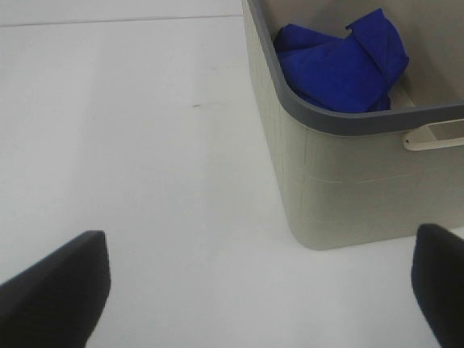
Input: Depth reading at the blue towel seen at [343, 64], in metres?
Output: Looks like 0.488 metres.
